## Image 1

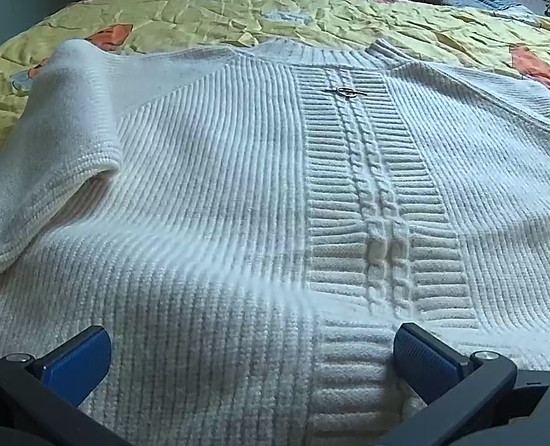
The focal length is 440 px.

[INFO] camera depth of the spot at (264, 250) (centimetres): 23.7
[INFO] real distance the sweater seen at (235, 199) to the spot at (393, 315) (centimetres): 12.0
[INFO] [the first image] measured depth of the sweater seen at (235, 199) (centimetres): 27.0
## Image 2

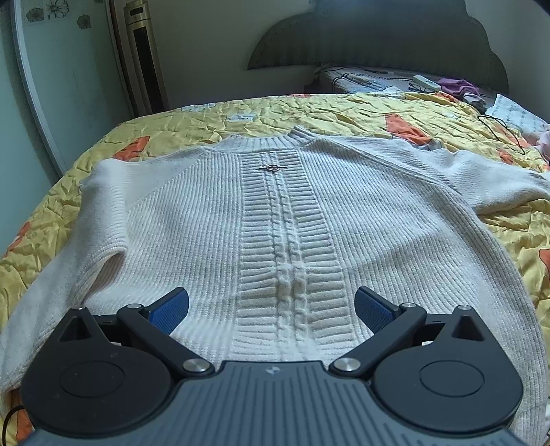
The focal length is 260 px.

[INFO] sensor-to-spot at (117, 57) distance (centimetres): 108.2
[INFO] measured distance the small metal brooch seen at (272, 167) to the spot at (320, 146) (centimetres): 9.4
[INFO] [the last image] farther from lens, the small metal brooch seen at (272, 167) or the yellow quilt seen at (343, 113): yellow quilt
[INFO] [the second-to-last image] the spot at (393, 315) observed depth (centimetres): 20.6
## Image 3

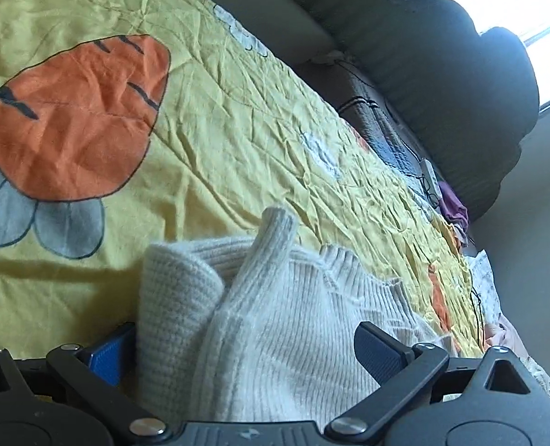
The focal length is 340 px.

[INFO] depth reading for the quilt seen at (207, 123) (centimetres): 26.0
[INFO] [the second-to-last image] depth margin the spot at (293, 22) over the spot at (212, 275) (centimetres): 87.6
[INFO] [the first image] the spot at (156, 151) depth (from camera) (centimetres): 31.4
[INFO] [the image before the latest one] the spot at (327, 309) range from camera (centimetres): 19.3
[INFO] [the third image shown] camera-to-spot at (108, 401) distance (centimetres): 6.4
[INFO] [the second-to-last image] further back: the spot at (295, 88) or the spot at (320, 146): spot at (295, 88)
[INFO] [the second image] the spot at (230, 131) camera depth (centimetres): 49.7
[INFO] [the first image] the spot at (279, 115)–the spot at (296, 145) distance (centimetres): 4.7
